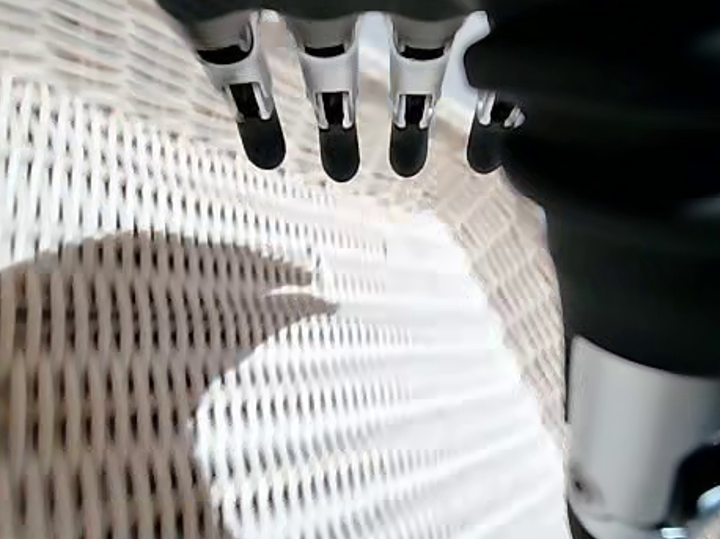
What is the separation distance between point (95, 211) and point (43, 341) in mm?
52

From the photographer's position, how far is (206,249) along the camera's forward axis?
19.1 cm

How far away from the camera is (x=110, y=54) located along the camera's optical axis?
18.4 cm

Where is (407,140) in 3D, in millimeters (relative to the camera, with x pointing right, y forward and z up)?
(15, 158, 40)

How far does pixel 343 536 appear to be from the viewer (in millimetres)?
164

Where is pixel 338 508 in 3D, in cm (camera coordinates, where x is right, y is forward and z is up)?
(-0.8, 16.9, -8.5)

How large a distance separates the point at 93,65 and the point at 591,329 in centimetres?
19.3

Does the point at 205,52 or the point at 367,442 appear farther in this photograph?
the point at 367,442

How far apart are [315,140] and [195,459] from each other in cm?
16.2

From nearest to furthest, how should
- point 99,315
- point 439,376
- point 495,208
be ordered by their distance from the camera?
1. point 99,315
2. point 439,376
3. point 495,208

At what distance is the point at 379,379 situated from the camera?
0.712ft

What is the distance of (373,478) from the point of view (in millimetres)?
186

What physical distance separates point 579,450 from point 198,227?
161mm

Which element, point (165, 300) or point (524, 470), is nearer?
point (165, 300)

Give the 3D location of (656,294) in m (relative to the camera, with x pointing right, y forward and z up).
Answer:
(0.033, 0.055, -0.003)

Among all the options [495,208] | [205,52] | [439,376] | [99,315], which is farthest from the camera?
[495,208]

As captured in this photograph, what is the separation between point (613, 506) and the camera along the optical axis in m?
0.07

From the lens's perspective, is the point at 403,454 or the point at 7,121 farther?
the point at 403,454

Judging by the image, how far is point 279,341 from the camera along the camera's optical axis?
19.1cm

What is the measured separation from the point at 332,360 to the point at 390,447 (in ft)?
0.14

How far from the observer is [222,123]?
220mm

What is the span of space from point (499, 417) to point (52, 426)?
211mm

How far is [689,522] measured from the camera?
0.228 ft
